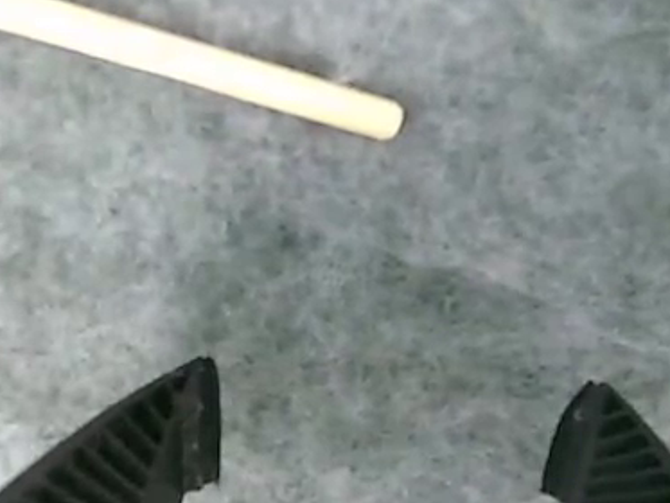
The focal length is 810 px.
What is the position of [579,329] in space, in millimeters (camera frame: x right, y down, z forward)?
(38, 12, 130)

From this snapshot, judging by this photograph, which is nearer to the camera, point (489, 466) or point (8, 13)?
point (8, 13)

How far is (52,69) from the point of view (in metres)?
0.12

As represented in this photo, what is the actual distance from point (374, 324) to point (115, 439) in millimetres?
44

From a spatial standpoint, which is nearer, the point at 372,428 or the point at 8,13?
the point at 8,13

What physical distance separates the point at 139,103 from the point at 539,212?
0.205 feet

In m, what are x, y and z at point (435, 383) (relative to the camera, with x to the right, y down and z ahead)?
(0.016, 0.021, 0.129)

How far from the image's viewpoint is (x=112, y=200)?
12.0 centimetres

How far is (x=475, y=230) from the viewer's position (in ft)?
0.41

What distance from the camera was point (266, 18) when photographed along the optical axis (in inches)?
4.61

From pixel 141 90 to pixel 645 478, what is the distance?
0.09 m

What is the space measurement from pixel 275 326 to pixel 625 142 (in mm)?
60

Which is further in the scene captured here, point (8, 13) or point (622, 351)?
point (622, 351)

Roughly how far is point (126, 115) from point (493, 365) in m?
0.07

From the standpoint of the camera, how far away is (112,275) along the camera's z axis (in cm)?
12.1

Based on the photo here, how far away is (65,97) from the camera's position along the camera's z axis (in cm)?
11.6

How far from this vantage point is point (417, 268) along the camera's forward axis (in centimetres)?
12.5

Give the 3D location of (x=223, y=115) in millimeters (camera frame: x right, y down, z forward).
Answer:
(-16, -20, 119)

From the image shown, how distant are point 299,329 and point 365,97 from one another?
3.7 cm

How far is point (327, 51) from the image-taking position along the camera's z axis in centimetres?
11.9

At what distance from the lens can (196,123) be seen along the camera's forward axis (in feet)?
0.39
